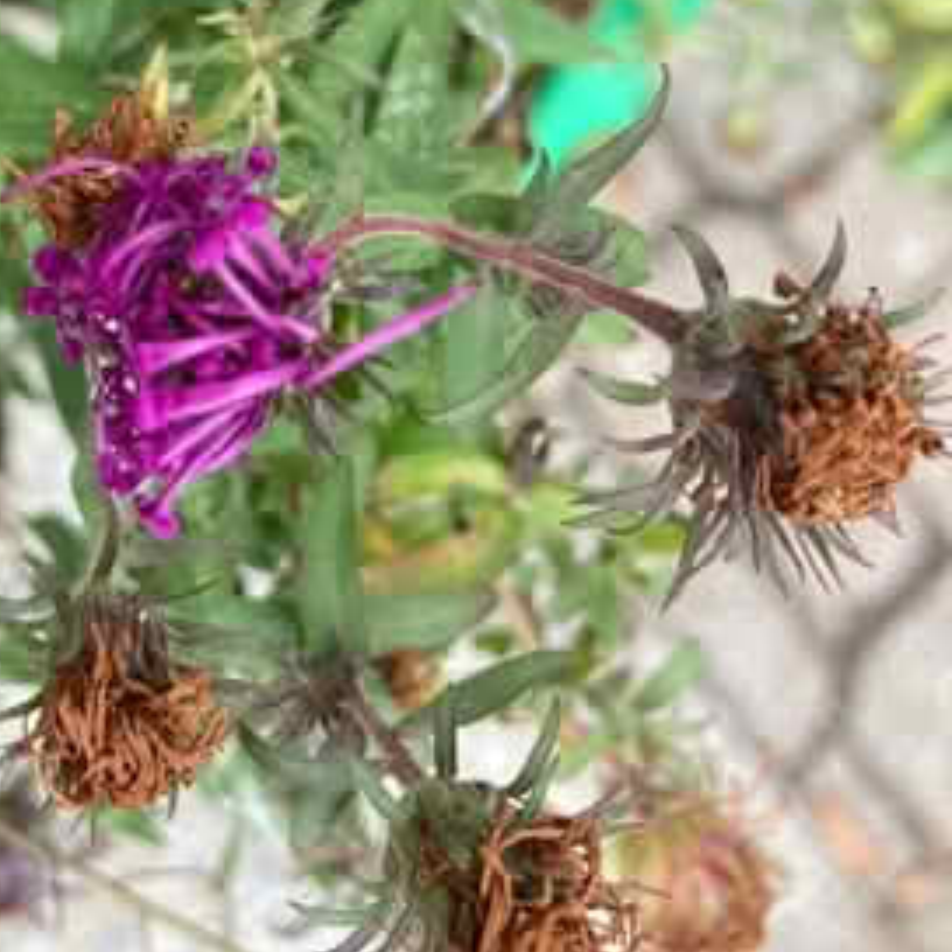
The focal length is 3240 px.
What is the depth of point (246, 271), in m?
0.251
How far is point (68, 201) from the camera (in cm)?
27.0
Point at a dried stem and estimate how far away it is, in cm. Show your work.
Location: (526, 267)
Edges: (351, 218), (687, 320)
Span in pixels = sqrt((687 - 351)^2 + (320 - 218)^2) = 351 px
Physical span: about 2.9 cm
Distance from the camera = focal length * physical span / span in pixels = 3240 * 2.9 / 351 = 26.8 cm
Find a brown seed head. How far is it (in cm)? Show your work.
Location: (841, 418)
Edges: (831, 523), (859, 306)
Span in pixels = sqrt((859 - 831)^2 + (523 - 306)^2) = 219 px
Physical span: about 1.7 cm
Distance from the camera = focal length * physical span / span in pixels = 3240 * 1.7 / 219 = 25.2 cm
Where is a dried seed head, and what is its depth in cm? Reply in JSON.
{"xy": [491, 918], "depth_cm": 26.3}
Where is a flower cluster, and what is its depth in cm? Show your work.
Location: (190, 316)
Edges: (173, 533), (197, 155)
Span in pixels = sqrt((197 - 173)^2 + (533 - 155)^2) = 379 px
Physical span: about 2.9 cm
Distance from the camera = focal length * physical span / span in pixels = 3240 * 2.9 / 379 = 24.8 cm
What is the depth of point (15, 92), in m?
0.332
